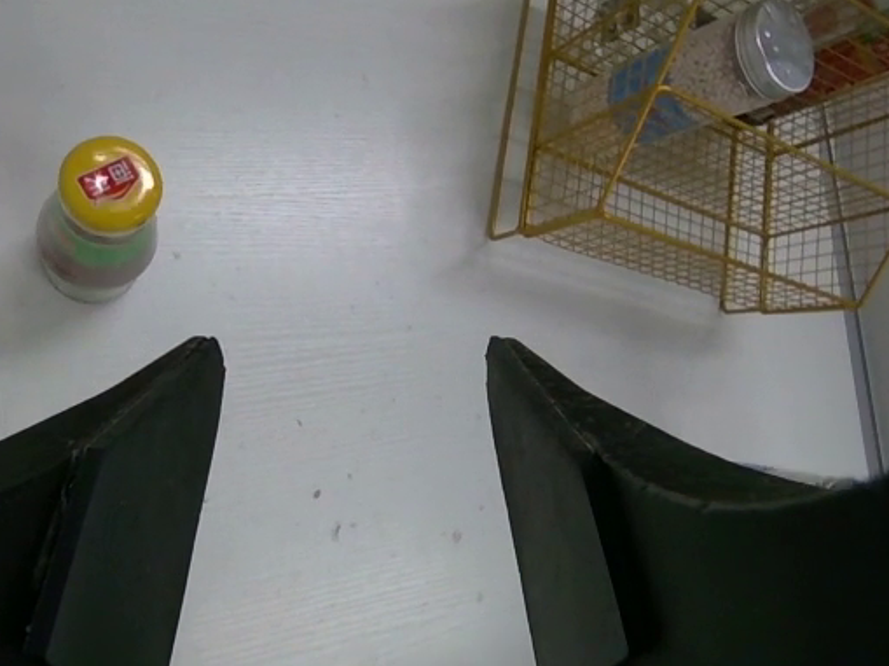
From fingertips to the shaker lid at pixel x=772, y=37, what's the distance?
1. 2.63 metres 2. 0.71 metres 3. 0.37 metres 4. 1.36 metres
3
